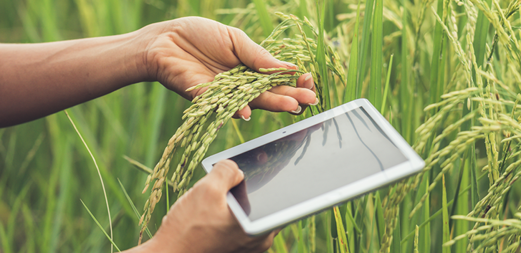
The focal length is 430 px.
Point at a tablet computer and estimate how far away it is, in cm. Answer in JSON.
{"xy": [316, 166], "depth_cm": 44.3}
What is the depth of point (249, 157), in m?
0.475
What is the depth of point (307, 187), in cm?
42.4
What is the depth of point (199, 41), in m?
0.590
